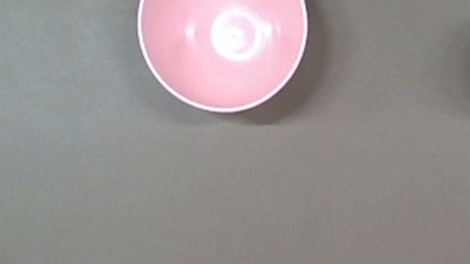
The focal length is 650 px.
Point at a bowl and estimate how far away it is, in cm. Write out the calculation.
Location: (223, 10)
Edge pixels: (138, 24), (306, 24)
Apparent span = 306 - 138 = 168 px
Actual span ≈ 13.5 cm
Depth = focal length × actual span / apparent span = 650 × 13.5 / 168 = 52.2 cm
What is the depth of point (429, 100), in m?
0.56
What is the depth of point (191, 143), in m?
0.57
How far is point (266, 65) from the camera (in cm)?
54.4
